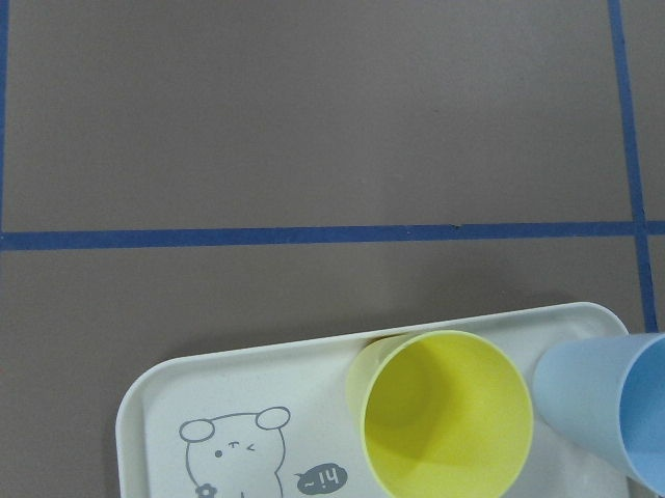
- Euclidean the surface at (386, 313)–the surface at (403, 93): 140 mm
- the surface at (403, 93) observed depth: 307 mm
- range to the surface at (620, 102): 336 mm
- estimated depth of the surface at (365, 32): 307 mm
- the surface at (230, 28) depth (from camera): 291 mm
